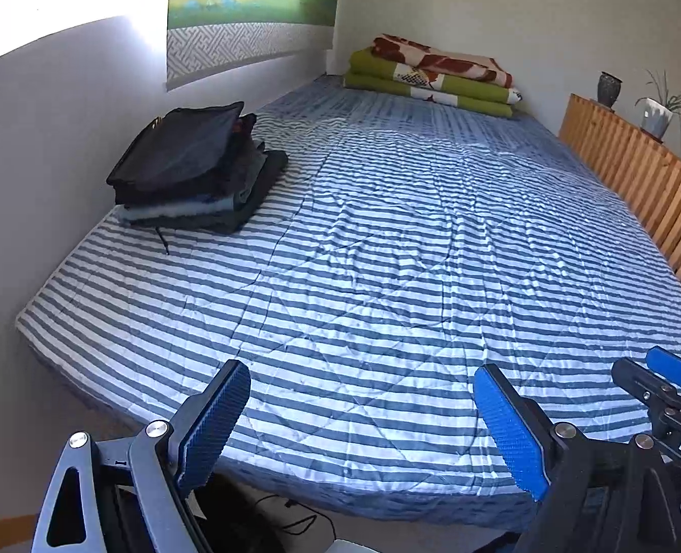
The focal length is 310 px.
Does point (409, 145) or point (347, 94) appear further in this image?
point (347, 94)

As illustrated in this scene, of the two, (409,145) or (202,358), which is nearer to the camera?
(202,358)

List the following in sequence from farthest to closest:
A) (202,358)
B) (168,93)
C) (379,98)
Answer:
(379,98), (168,93), (202,358)

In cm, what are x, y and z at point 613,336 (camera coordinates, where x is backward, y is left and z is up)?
(-36.7, -45.3, -10.3)

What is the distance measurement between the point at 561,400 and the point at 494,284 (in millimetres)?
209

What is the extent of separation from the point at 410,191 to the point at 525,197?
1.032 feet

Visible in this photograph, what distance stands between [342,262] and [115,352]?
1.181 feet

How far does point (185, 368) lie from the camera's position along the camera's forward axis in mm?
333

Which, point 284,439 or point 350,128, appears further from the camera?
point 350,128

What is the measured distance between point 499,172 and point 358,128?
44.5 centimetres

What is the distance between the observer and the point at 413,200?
1.974ft

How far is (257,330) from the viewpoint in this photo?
14.92 inches

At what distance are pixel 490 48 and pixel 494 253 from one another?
170.5cm

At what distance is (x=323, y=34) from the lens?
141.8 cm

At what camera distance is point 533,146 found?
3.219 ft

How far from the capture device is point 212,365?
0.340 metres

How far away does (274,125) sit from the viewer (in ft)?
2.949

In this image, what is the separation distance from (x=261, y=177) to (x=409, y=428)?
527 mm

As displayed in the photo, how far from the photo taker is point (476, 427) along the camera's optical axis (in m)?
0.292

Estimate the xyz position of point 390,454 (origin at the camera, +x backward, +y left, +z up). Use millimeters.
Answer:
(-275, -48, -179)

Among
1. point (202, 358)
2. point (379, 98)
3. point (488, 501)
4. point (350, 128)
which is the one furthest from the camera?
point (379, 98)

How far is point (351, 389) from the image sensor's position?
1.082 ft

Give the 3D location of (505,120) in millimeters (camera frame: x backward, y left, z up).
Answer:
(-1216, -782, 757)
